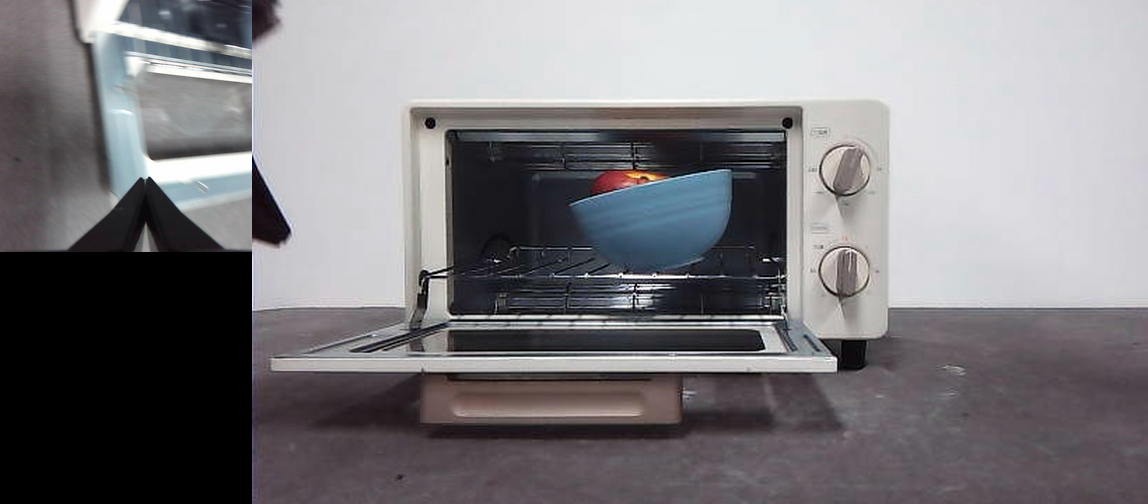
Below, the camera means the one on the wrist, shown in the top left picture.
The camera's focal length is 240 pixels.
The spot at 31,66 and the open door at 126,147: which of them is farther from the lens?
the spot at 31,66

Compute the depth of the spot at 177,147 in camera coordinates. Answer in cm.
~27.3 cm

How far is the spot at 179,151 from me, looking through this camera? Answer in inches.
~10.7 in

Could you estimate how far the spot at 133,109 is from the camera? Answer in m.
~0.214 m

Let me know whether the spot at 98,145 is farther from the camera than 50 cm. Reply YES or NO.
NO

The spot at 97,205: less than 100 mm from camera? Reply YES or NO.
NO

